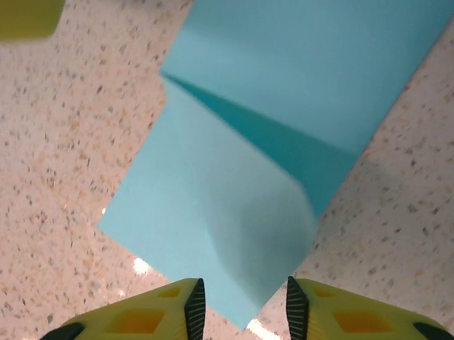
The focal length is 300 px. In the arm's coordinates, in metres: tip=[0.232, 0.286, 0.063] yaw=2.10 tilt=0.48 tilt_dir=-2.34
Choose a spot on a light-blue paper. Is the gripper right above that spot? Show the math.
Light-blue paper: at (281, 86)
Where the gripper would land: (260, 252)
Offset right in the image ≈ 0.011 m
Offset up in the image ≈ 0.082 m
Image right, in the arm's axes = (cos(yaw), sin(yaw)) = (cos(2.10), sin(2.10)) = (-0.505, 0.863)
Image up, in the arm's axes = (-sin(yaw), cos(yaw)) = (-0.863, -0.505)
Move = offset right * image right + offset up * image up = 0.011 * (-0.505, 0.863) + 0.082 * (-0.863, -0.505) = (-0.076, -0.032) m
Goal = tip + move = (0.232, 0.286) + (-0.076, -0.032) = (0.156, 0.254) m
Length of the move = sqrt((-0.076)^2 + (-0.032)^2) = 0.082 m
Lined up (within 0.02 m)? 0.082 >= 0.02, so no
